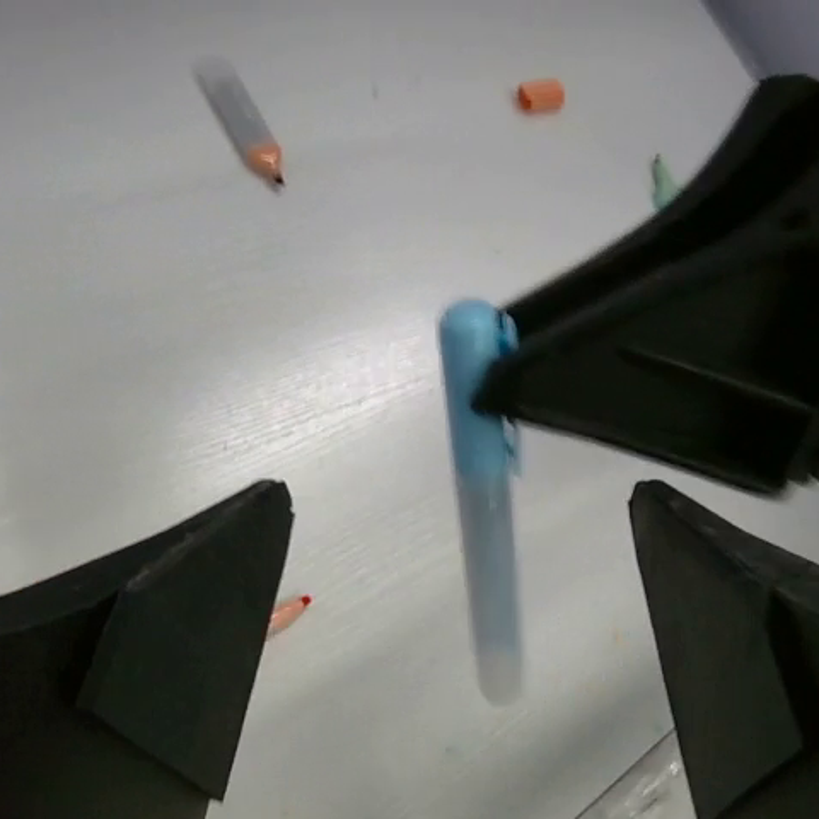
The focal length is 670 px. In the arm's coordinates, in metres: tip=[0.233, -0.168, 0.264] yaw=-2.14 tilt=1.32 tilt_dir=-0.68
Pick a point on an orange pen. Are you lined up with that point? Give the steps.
Orange pen: at (227, 94)
Where the gripper would land if it went straight down: (304, 619)
Error right in the picture ≈ -0.088 m
Error up in the picture ≈ 0.346 m
Picture right, in the arm's axes = (cos(yaw), sin(yaw)) = (cos(-2.14), sin(-2.14)) = (-0.539, -0.842)
Picture up, in the arm's axes = (-sin(yaw), cos(yaw)) = (0.842, -0.539)
Move = error right × picture right + error up × picture up = -0.088 × (-0.539, -0.842) + 0.346 × (0.842, -0.539) = (0.339, -0.112) m
Goal = tip + move = (0.233, -0.168) + (0.339, -0.112) = (0.572, -0.280) m
Length of the move = √(0.339² + (-0.112)²) = 0.357 m
Lined up (within 0.02 m)? 0.357 ≥ 0.02, so no
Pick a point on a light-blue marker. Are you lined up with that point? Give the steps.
Light-blue marker: at (476, 333)
Where the gripper would land if it went straight down: (304, 619)
Error right in the picture ≈ 0.002 m
Error up in the picture ≈ 0.038 m
Picture right, in the arm's axes = (cos(yaw), sin(yaw)) = (cos(-2.14), sin(-2.14)) = (-0.539, -0.842)
Picture up, in the arm's axes = (-sin(yaw), cos(yaw)) = (0.842, -0.539)
Move = error right × picture right + error up × picture up = 0.002 × (-0.539, -0.842) + 0.038 × (0.842, -0.539) = (0.031, -0.022) m
Goal = tip + move = (0.233, -0.168) + (0.031, -0.022) = (0.264, -0.190) m
Length of the move = √(0.031² + (-0.022)²) = 0.038 m
Lined up (within 0.02 m)? 0.038 ≥ 0.02, so no
